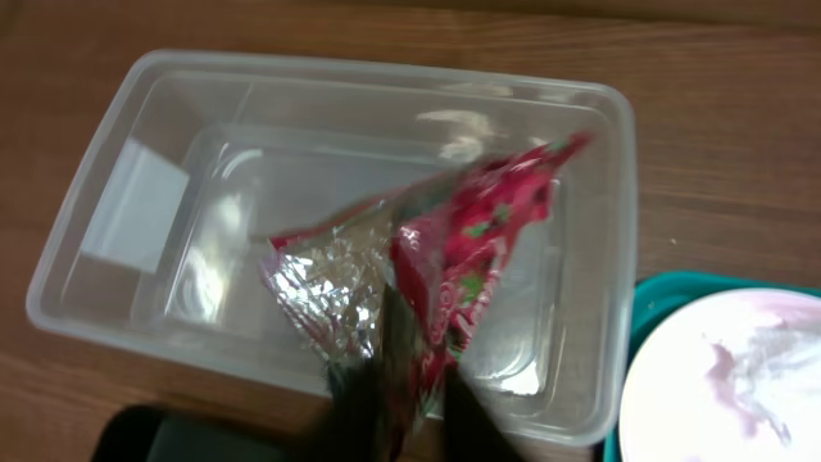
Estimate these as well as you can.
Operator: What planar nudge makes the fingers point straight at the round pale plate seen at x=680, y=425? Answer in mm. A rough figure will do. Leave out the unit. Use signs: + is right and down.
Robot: [168, 150]
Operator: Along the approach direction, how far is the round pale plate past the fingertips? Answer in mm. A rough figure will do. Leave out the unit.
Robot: 108
